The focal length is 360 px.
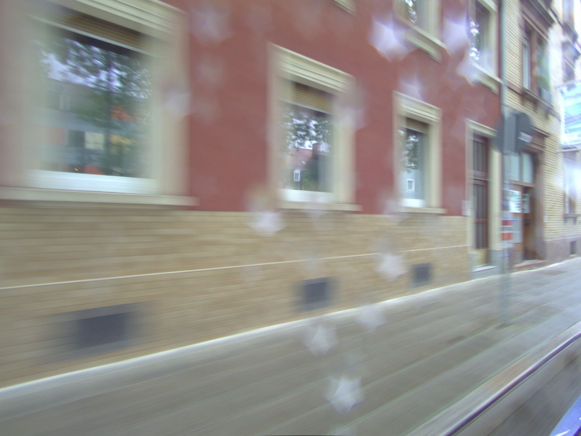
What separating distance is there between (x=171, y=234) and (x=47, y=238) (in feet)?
3.52

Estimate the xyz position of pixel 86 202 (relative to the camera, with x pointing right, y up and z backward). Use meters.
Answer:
(-1.81, 0.14, -3.30)

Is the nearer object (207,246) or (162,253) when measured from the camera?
(162,253)

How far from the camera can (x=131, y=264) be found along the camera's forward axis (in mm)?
3604

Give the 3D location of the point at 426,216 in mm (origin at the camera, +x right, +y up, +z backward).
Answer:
(2622, 39, -6838)

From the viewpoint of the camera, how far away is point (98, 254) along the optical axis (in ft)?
11.3

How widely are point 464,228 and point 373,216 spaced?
3080 mm

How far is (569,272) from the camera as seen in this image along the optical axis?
942 centimetres

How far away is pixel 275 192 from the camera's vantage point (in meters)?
4.66

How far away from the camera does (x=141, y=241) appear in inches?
145

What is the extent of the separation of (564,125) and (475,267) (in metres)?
7.49

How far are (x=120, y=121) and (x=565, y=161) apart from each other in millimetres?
14211

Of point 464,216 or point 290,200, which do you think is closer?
point 290,200

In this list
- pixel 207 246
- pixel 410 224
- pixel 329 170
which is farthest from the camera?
pixel 410 224

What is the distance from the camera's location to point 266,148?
4583 mm

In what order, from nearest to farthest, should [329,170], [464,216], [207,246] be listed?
[207,246], [329,170], [464,216]

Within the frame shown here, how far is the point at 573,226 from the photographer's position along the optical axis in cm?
1282

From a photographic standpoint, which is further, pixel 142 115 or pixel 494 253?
pixel 494 253

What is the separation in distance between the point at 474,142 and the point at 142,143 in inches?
305

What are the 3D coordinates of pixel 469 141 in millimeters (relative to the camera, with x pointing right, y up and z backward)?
(3994, 1630, -7854)

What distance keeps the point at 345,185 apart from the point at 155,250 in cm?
292

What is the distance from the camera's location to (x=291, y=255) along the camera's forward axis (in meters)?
4.81

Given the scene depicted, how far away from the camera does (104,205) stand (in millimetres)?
3396
